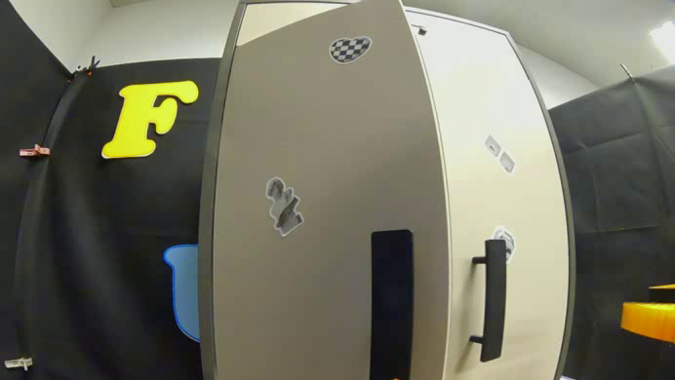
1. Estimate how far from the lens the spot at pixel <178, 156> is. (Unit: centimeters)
83.2 cm
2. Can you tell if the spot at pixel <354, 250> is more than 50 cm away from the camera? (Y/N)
N
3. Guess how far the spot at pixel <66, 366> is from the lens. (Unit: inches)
20.0 in
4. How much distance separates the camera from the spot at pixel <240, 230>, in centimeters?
32.9 cm
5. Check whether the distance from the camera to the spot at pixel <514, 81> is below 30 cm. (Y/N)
N
